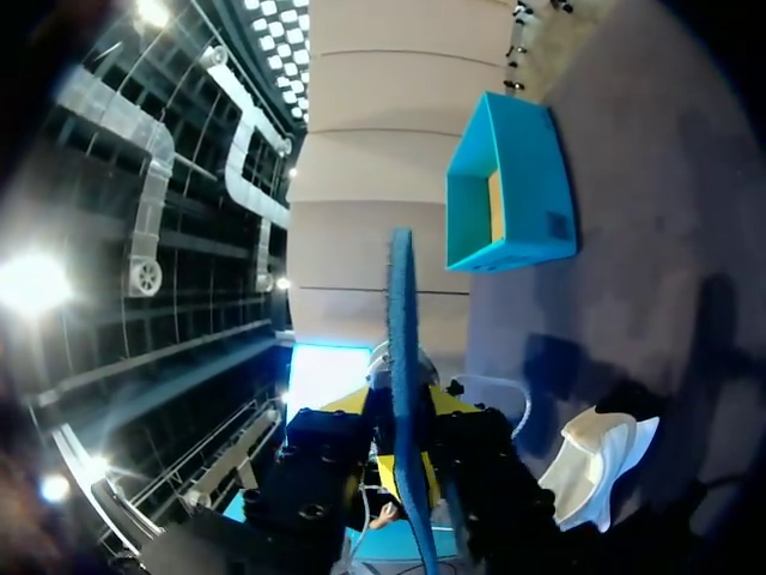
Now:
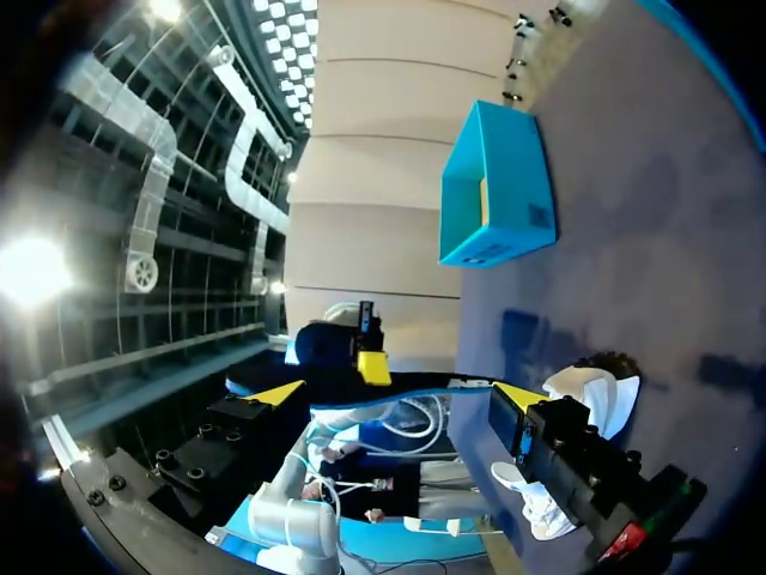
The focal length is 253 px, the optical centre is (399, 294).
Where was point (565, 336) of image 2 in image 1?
[584, 359]
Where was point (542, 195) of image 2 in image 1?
[562, 201]
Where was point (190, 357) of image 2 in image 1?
[198, 357]
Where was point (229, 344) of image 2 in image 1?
[236, 342]
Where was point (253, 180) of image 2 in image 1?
[253, 177]
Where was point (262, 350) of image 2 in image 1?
[270, 346]
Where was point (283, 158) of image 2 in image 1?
[282, 154]
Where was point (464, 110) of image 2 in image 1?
[470, 101]
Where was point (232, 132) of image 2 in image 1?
[230, 131]
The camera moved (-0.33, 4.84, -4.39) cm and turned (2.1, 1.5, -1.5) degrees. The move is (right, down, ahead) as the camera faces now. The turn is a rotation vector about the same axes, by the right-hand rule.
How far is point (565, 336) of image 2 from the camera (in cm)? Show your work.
Match in image 1: (584, 359)
Lens distortion: too large to triangulate
Estimated depth ≈ 34.5 cm
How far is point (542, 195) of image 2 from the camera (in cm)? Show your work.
Match in image 1: (562, 201)
Lens distortion: too large to triangulate
Estimated depth ≈ 37.9 cm
